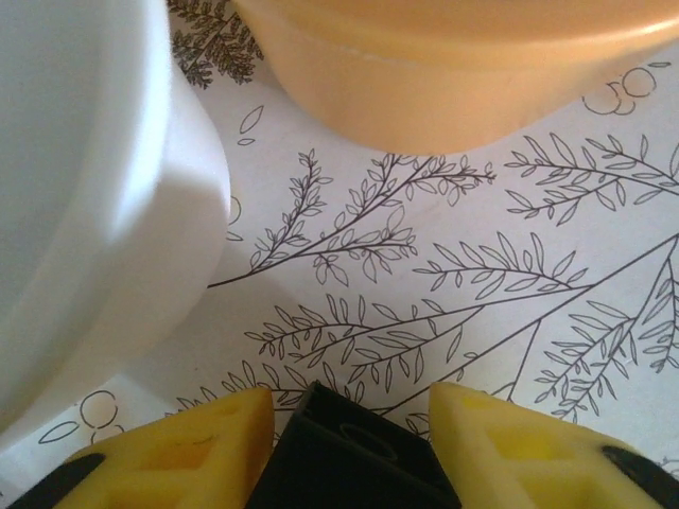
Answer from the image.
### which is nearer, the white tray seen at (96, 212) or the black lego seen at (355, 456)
white tray

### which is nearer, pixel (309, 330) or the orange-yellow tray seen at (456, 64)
orange-yellow tray seen at (456, 64)

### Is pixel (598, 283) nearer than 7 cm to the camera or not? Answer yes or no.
no

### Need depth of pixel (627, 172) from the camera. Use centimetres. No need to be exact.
10

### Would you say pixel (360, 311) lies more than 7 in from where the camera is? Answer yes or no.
no

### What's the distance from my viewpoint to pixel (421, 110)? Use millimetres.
69

